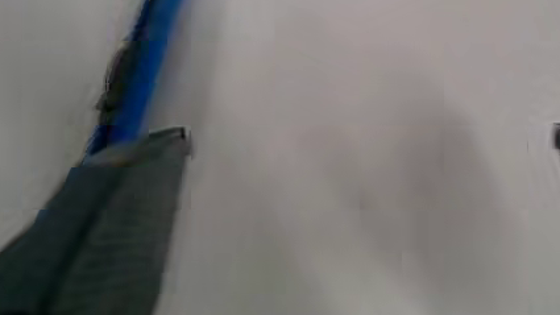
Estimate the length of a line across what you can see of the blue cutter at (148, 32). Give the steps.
Physical size ≈ 1.1 cm
Endpoints: (133, 27), (170, 39)
Apparent size = √((170 - 133)² + (39 - 27)²) = 39 px
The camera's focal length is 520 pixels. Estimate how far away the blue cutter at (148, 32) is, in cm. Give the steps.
Depth = focal length × physical size / apparent size = 520 × 1.1 / 39 = 14.7 cm
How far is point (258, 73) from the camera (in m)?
0.14
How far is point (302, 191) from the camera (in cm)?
12.8
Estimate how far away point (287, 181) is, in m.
0.13
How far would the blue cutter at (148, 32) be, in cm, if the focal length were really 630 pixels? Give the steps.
Depth = focal length × physical size / apparent size = 630 × 1.1 / 39 = 17.8 cm
